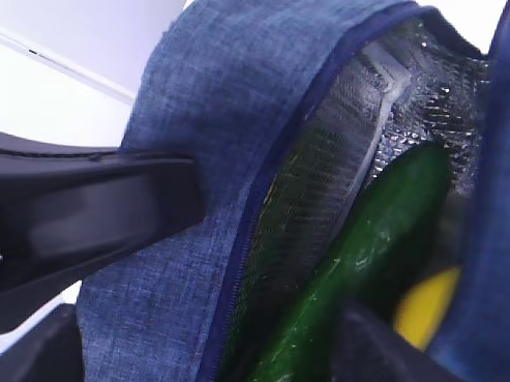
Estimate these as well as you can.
### how far in front of the tool tip is the cucumber at pixel <340, 289>, along the approach
Answer in centimetres. Return JSON.
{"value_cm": 7.9}

### In the left-right direction, how far is the cucumber at pixel <340, 289> from the fingers? Answer in centimetres. Return JSON. Count right as positive.
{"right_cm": 5.8}

